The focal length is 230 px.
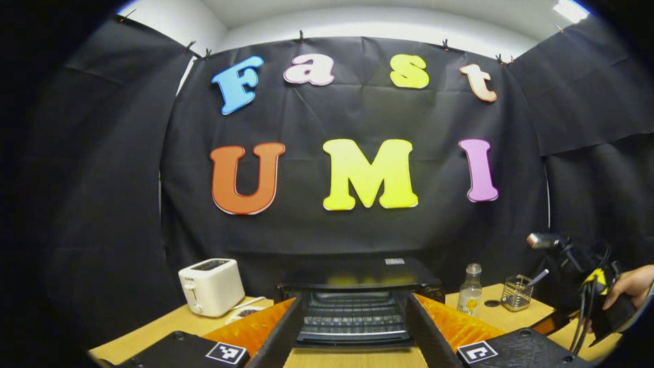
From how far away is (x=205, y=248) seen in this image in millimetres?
719

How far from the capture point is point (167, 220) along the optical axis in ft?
2.31

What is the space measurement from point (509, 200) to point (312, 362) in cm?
89.9

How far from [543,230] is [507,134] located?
0.50 m

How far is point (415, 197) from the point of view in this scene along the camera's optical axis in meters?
0.73

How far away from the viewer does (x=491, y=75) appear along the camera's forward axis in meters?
0.77

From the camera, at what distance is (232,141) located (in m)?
0.82

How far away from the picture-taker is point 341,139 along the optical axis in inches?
31.65

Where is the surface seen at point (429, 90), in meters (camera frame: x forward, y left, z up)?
(0.845, -0.439, 0.491)

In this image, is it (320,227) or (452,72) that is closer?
(320,227)

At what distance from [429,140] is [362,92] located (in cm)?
35.5

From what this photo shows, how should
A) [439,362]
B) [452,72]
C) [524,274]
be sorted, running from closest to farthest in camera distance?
[439,362], [524,274], [452,72]

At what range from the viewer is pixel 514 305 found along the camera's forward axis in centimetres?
33.3

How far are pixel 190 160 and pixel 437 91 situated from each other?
1.09 m

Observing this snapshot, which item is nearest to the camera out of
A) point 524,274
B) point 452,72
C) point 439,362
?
point 439,362

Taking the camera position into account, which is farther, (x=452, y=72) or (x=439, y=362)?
(x=452, y=72)

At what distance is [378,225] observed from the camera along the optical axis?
0.71m

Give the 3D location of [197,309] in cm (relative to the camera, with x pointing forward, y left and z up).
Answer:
(43.1, 36.5, -35.9)

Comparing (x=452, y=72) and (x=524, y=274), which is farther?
(x=452, y=72)

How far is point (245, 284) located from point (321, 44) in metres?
1.24

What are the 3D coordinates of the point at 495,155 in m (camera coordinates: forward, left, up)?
(0.698, -0.659, 0.150)

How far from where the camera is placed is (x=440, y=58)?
875 millimetres

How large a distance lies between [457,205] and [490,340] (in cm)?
76.1
